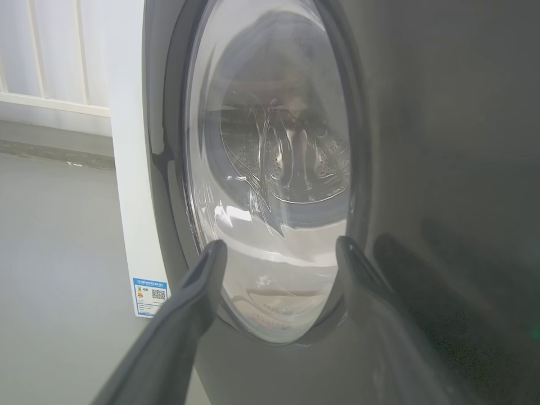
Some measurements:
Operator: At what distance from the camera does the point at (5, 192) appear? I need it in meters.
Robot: approx. 0.960 m
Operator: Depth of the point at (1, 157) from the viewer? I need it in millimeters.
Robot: approx. 1162 mm
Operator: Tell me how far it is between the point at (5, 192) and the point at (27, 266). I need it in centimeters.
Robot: approx. 42.6 cm
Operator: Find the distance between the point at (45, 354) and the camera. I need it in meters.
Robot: approx. 0.534 m
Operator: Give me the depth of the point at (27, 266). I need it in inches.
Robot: approx. 28.1 in
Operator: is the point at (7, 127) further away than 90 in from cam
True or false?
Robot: false
